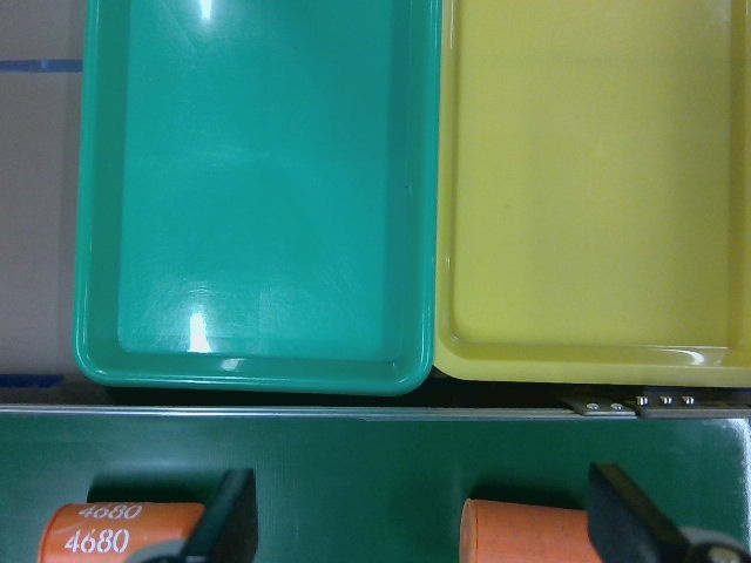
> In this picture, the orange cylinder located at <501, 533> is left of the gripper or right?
In the photo, the orange cylinder located at <501, 533> is found to the right of the gripper.
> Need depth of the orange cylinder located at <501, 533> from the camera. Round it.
The camera is separated from the orange cylinder located at <501, 533> by 12 inches.
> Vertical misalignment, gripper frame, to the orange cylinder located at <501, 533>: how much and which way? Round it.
In the eye-in-hand camera, the up/down gap between the gripper's aim and the orange cylinder located at <501, 533> is 4 inches down.
